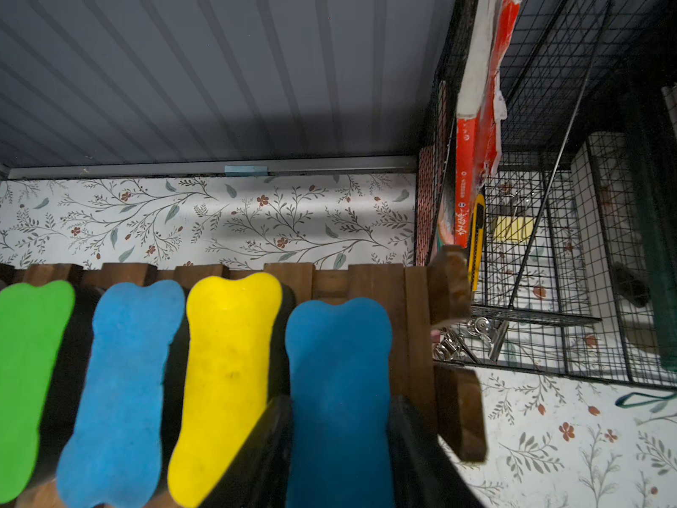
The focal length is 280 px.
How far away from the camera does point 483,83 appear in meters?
0.203

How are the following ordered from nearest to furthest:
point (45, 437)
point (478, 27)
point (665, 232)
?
point (45, 437), point (478, 27), point (665, 232)

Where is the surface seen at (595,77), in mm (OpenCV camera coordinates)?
(293, -187, 316)

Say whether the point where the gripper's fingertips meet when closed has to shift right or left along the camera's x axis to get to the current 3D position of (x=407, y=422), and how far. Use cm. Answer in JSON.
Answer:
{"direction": "right", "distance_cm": 1.7}

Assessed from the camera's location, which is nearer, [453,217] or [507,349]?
[453,217]

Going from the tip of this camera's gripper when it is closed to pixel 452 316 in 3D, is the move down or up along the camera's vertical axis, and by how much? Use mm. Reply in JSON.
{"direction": "up", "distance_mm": 30}

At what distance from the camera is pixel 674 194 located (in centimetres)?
25.9

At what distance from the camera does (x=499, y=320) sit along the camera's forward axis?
362mm

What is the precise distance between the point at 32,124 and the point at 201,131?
0.844 feet

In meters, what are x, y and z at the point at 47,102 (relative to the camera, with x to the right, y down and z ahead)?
(-0.397, -0.193, 0.390)

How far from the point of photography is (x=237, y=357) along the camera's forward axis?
0.102 meters

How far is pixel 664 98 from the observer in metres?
0.274

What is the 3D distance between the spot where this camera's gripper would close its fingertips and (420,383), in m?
0.035

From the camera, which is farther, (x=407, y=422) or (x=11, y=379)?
(x=11, y=379)

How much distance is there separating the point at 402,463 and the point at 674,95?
40.8 centimetres

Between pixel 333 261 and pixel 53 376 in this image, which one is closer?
pixel 53 376

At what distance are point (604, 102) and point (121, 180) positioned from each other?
0.724m

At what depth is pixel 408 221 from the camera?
0.421 metres

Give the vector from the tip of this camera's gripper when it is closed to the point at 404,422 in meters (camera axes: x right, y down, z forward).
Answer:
(0.016, -0.005, -0.016)

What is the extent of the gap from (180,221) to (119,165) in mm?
173

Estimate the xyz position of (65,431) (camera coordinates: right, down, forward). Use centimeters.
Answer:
(-10.4, 6.3, 11.1)

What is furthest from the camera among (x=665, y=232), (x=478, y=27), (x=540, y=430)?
(x=540, y=430)

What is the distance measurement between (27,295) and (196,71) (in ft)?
1.009

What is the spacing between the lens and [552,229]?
0.393m

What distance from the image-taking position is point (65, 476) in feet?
0.322

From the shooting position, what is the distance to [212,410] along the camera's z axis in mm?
98

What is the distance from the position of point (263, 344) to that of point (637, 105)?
43.7 cm
